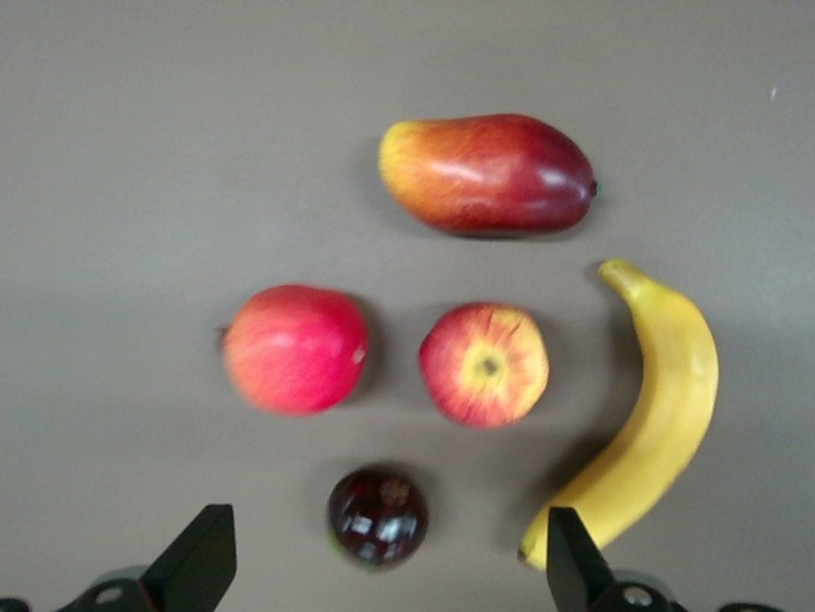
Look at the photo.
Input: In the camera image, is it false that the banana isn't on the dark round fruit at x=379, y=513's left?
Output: no
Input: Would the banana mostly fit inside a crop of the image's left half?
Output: no
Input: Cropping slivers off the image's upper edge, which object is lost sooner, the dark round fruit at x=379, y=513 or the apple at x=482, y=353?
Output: the apple
